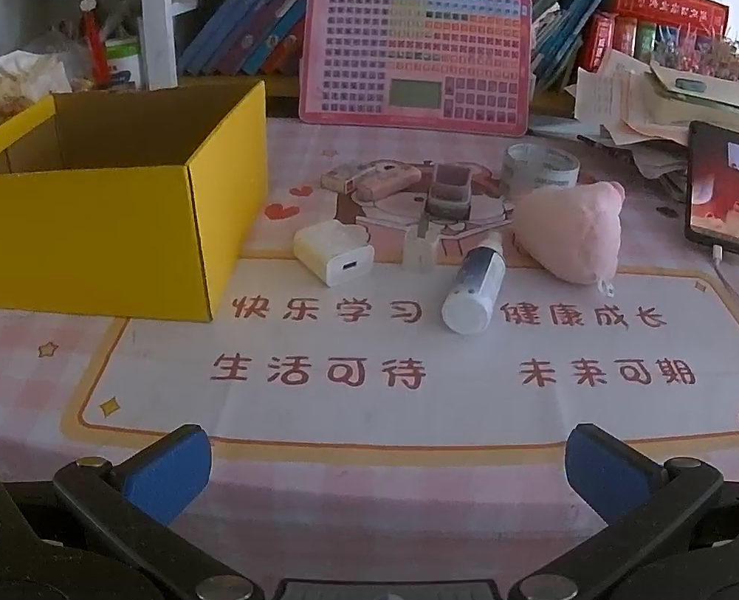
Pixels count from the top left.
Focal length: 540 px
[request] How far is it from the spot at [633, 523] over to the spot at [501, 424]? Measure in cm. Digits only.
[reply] 25
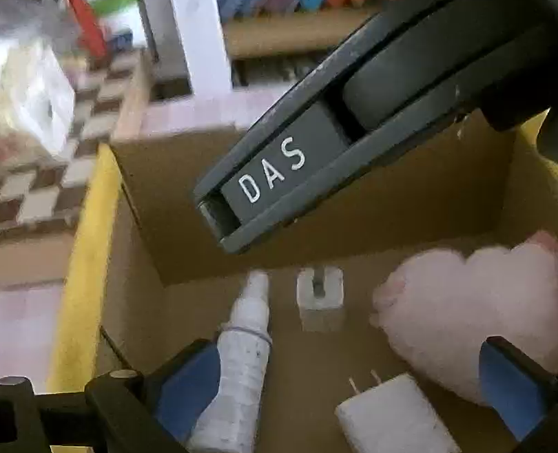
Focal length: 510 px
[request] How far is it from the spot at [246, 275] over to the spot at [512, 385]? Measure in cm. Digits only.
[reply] 24
